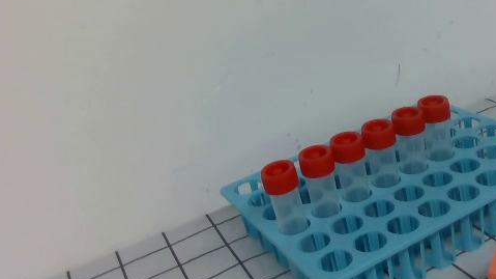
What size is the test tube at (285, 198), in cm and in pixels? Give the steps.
True span ≈ 6.3 cm
Edges: (275, 162), (296, 233)
Apparent span = √((296 - 275)² + (233 - 162)²) = 74 px
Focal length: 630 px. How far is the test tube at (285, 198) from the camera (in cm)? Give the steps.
Distance = focal length · true span / apparent span = 630 · 6.3 / 74 = 53.6 cm
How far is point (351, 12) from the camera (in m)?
0.711
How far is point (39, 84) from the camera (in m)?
0.584
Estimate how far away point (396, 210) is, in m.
0.523
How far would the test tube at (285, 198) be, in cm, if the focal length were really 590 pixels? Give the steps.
Distance = focal length · true span / apparent span = 590 · 6.3 / 74 = 50.2 cm
